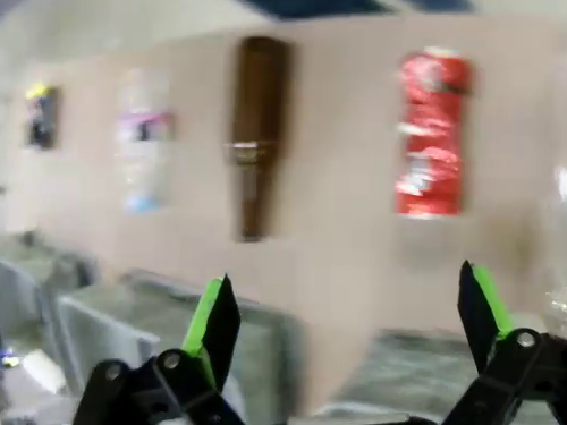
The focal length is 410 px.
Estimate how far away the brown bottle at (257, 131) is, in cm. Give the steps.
Physical span ≈ 19.7 cm
Edge pixels: (247, 241), (266, 38)
Span in the image = √((266 - 247)² + (241 - 38)²) = 204 px
Distance = focal length × physical span / span in the image = 410 × 19.7 / 204 = 39.6 cm
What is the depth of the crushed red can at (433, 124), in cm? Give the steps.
Physical span ≈ 12.7 cm
Edge pixels: (431, 216), (436, 48)
Span in the image = √((436 - 431)² + (216 - 48)²) = 168 px
Distance = focal length × physical span / span in the image = 410 × 12.7 / 168 = 31.0 cm
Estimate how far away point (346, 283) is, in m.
0.38
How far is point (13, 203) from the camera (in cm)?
70.0
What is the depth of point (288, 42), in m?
0.41
